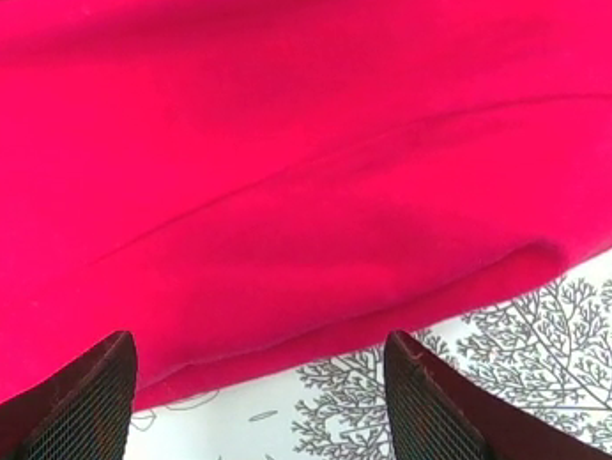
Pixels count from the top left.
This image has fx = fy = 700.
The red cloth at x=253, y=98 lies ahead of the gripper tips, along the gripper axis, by 68 millimetres.
